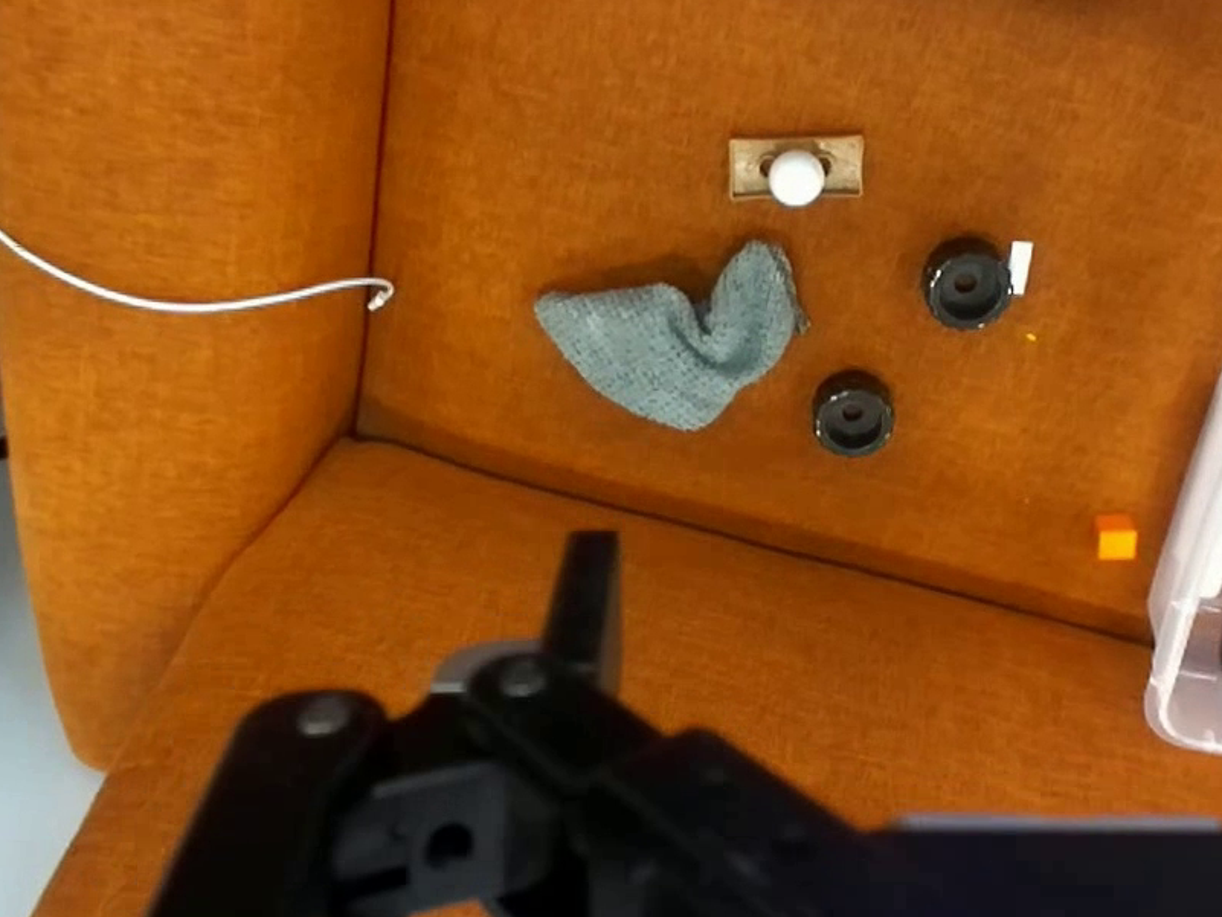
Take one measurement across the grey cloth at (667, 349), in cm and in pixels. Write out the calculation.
True size ~ 16.5 cm
Edges: (579, 372), (803, 316)
Size in the image = sqrt((803 - 579)**2 + (372 - 316)**2) = 231 px
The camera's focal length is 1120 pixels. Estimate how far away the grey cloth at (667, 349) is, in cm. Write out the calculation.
Depth = focal length * true size / size in the image = 1120 * 16.5 / 231 = 80.0 cm
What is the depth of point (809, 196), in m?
0.736
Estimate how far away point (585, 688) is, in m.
0.115
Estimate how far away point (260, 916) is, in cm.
8.3
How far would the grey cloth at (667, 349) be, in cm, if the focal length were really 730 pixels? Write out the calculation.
Depth = focal length * true size / size in the image = 730 * 16.5 / 231 = 52.1 cm
